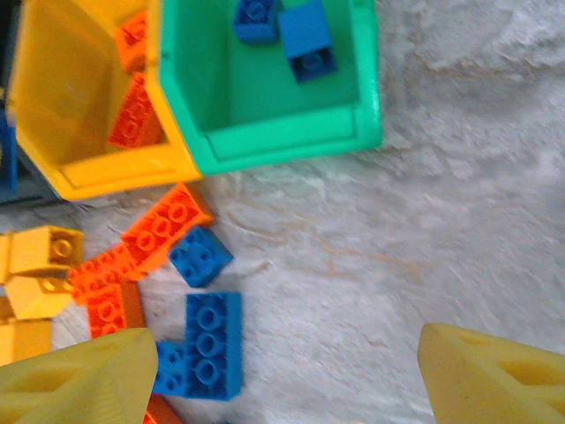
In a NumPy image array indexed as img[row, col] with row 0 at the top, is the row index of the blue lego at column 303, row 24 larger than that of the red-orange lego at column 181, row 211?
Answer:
no
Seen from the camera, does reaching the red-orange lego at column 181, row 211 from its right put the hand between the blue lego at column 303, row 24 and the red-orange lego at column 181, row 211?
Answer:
yes
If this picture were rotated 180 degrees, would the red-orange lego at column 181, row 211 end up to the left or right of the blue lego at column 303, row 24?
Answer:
right
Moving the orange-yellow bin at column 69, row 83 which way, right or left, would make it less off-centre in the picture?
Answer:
right
